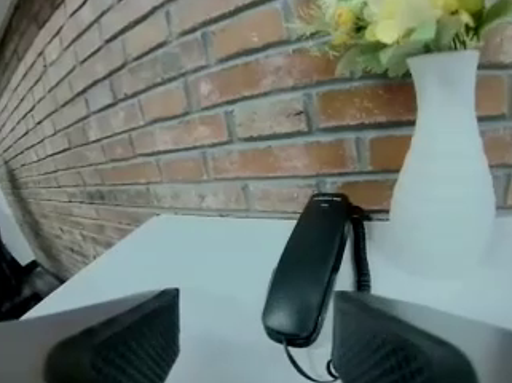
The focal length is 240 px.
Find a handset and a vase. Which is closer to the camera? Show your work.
Handset: pixel (310, 260), depth ≈ 20.4 cm
Vase: pixel (437, 232), depth ≈ 17.8 cm
Compare the depths: 17.8 < 20.4
Closer to the camera: vase
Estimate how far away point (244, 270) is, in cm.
28.5
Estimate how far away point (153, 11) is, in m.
0.325
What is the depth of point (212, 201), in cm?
41.6
